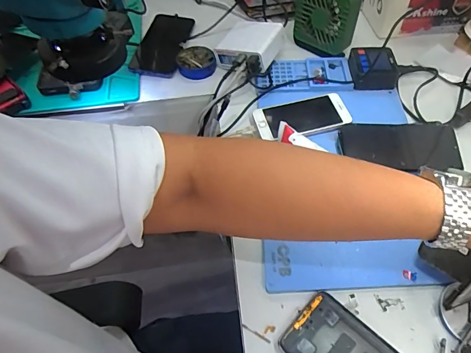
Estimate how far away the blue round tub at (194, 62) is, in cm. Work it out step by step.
Endpoints: (176, 62), (216, 62)
True size ≈ 6.6 cm
Size in the image = 216 - 176 = 40 px
Focal length ≈ 370 px
Depth = focal length × true size / size in the image = 370 × 6.6 / 40 = 61.0 cm
